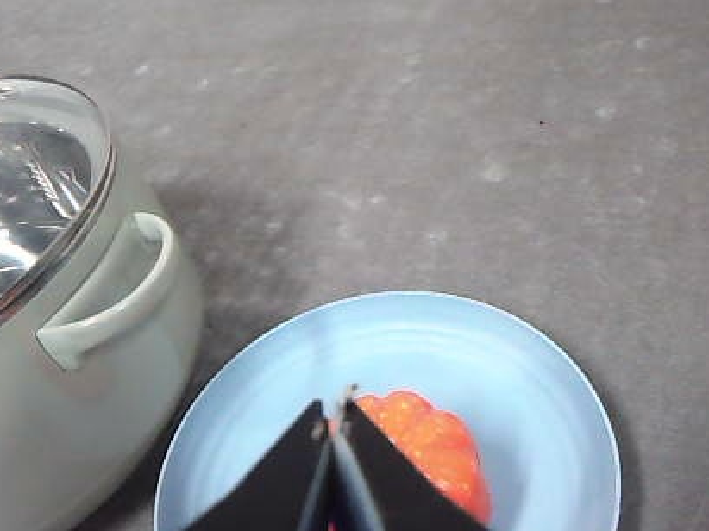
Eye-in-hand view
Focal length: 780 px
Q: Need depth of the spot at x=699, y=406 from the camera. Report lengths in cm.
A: 35.1 cm.
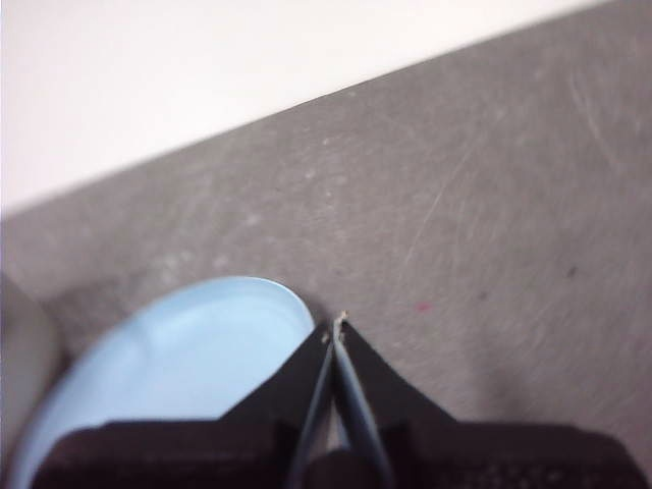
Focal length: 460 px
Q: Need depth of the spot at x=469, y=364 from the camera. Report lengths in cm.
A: 25.2 cm.
